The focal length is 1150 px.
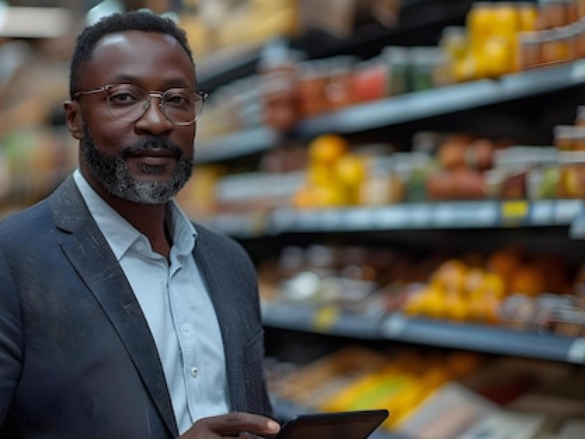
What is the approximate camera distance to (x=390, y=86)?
13.6 ft

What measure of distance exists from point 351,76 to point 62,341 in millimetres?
2808

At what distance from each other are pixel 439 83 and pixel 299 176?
44.8 inches

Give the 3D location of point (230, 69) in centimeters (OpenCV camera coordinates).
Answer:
(-30, -73, 559)

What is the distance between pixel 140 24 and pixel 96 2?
15.0ft

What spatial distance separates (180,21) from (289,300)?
2.12 metres

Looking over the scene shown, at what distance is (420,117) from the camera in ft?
13.1

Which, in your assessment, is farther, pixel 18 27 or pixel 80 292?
pixel 18 27

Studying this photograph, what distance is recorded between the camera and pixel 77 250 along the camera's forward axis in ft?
6.54

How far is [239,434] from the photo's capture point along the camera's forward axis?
1811 mm

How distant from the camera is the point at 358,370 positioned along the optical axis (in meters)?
4.70

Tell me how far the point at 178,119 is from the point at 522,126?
7.67 feet

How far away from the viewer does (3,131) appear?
9.17 meters

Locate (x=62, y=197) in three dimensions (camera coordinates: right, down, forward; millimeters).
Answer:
(-418, -41, 2075)

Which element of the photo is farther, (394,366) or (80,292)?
(394,366)

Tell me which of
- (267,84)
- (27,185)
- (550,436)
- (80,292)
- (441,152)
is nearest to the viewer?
(80,292)

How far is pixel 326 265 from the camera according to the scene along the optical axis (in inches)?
192

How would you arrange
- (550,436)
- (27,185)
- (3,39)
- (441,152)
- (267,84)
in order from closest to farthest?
(550,436) → (441,152) → (267,84) → (27,185) → (3,39)

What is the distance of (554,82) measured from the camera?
3170 millimetres

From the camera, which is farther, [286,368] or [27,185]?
[27,185]

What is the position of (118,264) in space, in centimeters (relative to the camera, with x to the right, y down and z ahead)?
(-31, 8, 201)

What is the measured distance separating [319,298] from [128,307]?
8.94 ft

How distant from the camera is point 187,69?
2.08m
